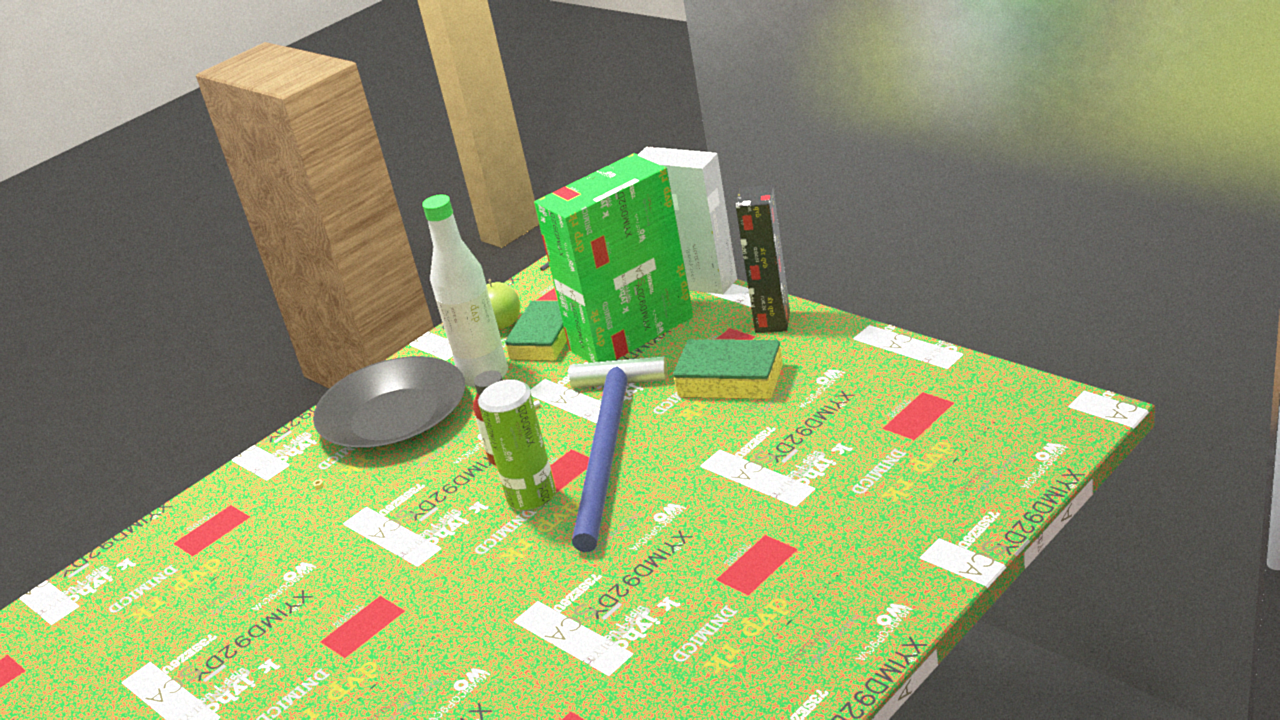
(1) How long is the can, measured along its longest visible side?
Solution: 14 cm.
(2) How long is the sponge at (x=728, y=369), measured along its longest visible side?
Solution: 12 cm.
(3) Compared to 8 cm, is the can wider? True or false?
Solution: False.
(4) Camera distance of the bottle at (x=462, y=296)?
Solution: 165 cm.
